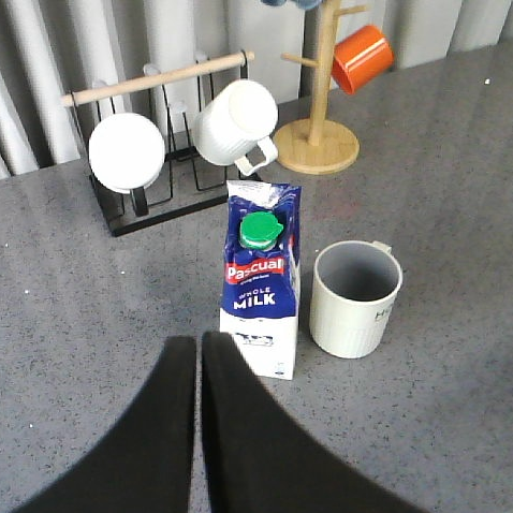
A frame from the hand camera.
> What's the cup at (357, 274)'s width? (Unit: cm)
7.5 centimeters
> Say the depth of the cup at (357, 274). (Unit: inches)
22.0 inches
